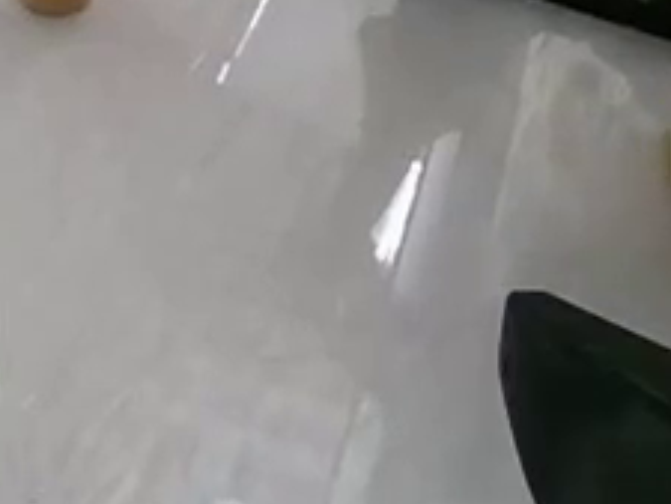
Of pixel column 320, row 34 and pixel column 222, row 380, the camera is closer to pixel column 222, row 380.
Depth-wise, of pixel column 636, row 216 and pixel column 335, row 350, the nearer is pixel column 335, row 350.
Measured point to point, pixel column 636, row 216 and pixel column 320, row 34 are 20.9 centimeters apart.
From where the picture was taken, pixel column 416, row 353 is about 46.9 centimeters away.
